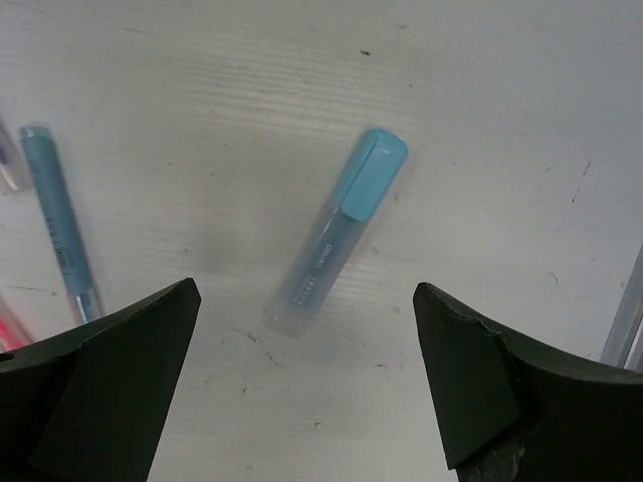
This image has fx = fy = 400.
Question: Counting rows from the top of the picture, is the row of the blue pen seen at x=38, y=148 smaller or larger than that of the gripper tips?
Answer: smaller

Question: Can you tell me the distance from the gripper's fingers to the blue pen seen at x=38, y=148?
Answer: around 0.138 metres

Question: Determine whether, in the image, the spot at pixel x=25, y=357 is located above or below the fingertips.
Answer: below

